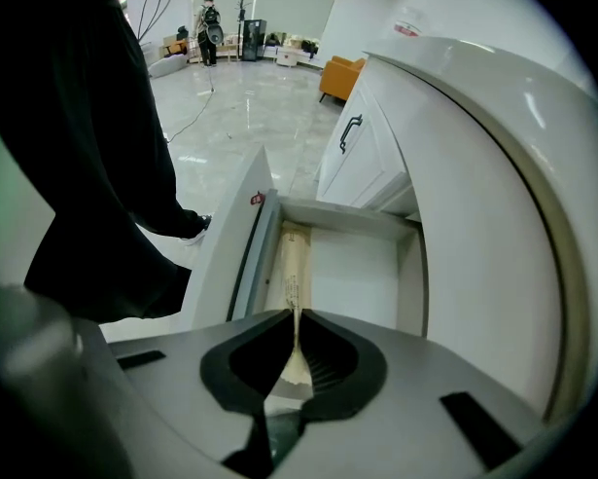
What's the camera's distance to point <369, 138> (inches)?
Somewhere near 10.5 in.
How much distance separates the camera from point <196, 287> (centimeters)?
Maybe 9.8 cm.
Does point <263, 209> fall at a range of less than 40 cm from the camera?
Yes
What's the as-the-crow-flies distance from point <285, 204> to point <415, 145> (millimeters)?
Close to 182 mm.
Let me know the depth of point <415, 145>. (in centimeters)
I'd say 12.7 cm.
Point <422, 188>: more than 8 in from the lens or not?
No
